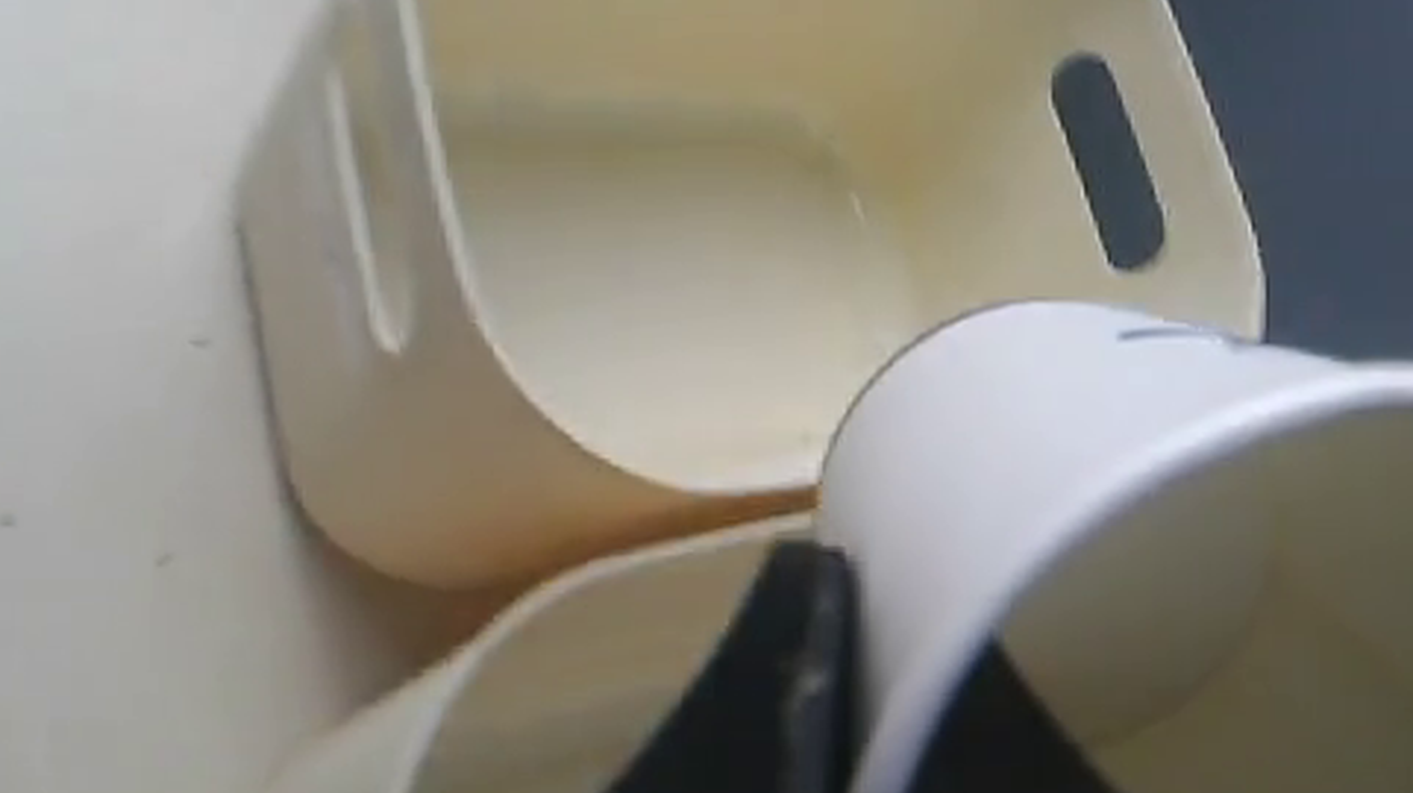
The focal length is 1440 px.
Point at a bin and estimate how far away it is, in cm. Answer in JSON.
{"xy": [688, 98], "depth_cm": 48.5}
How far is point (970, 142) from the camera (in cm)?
48.8
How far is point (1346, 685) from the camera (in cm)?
15.2
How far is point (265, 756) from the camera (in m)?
0.34
